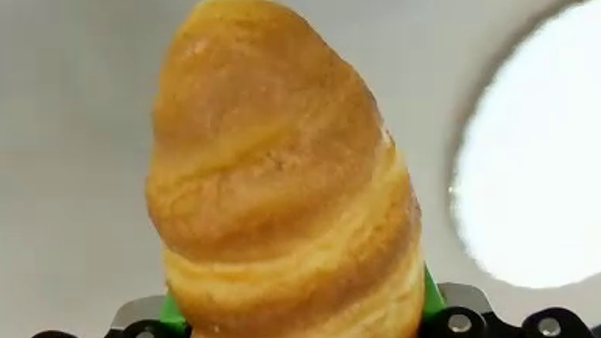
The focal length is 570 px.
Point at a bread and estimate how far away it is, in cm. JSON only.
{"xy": [282, 200], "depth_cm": 9.3}
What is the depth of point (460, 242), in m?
0.360
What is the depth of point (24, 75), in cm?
28.2
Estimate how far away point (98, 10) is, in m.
0.275
